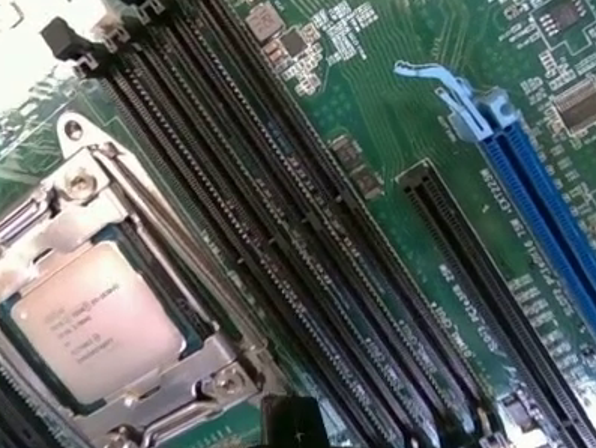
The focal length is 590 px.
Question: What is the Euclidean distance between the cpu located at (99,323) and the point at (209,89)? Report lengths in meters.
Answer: 0.073

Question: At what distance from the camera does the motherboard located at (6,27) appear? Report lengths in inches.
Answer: 6.0

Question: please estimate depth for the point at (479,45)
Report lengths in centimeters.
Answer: 14.3

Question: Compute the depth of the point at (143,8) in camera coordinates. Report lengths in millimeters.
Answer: 133

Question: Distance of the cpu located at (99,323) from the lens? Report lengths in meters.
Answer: 0.164

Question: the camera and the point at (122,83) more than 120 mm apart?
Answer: Yes

